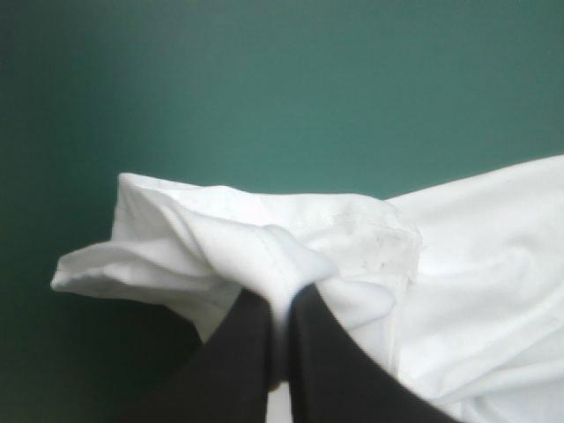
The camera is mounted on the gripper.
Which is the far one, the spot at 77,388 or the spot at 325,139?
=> spot at 325,139
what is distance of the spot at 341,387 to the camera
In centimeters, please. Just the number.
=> 6.7
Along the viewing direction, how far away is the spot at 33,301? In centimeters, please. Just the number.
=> 22.3
